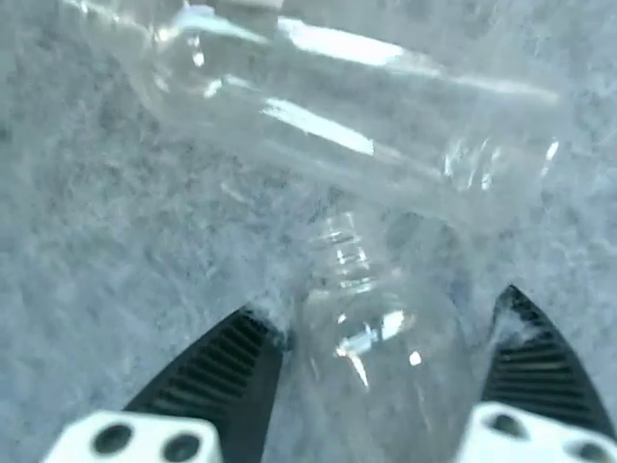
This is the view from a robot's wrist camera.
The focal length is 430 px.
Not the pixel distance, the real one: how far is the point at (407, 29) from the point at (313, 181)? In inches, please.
It comes to 2.0 inches.
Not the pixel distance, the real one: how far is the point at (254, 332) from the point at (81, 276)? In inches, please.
It comes to 2.2 inches.
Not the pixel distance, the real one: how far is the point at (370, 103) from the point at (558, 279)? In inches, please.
It comes to 2.9 inches.
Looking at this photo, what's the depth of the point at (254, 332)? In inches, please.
Looks like 4.3 inches.
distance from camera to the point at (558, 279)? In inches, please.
4.9 inches, roughly.
